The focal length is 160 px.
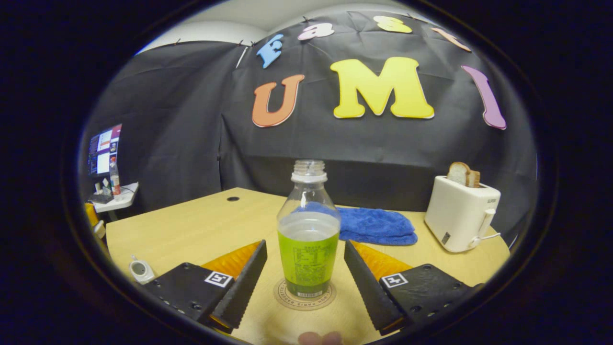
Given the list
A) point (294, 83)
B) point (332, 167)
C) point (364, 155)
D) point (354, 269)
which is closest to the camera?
point (354, 269)

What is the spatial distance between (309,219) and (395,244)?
28.7 cm

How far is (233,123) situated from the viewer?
85.9cm

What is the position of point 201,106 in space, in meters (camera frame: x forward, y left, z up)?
(0.812, 0.781, 0.582)

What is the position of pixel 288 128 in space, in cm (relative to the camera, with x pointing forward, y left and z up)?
(63.0, 8.4, 23.8)

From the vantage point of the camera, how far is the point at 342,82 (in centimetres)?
49.1

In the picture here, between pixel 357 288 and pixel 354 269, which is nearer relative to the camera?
pixel 354 269

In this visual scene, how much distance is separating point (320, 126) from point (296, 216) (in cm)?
50.0

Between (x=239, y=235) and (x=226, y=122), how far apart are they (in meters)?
0.919

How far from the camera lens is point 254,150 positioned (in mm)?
746

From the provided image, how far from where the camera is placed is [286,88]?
2.117ft

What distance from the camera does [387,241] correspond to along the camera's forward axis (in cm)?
29.2

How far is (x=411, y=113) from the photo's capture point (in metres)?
0.369

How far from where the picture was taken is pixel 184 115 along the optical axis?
72.4 centimetres

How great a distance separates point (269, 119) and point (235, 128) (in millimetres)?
299

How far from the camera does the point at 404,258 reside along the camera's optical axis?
22.8 cm

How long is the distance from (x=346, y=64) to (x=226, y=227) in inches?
32.02

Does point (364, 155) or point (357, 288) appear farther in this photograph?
point (364, 155)

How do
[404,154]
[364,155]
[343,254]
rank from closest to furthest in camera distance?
[343,254] → [404,154] → [364,155]

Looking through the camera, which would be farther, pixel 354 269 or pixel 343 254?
pixel 343 254

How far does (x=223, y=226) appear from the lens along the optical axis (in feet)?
1.221

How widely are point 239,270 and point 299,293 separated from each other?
112mm

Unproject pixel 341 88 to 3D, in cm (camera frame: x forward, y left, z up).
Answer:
(49.6, -13.1, 38.9)
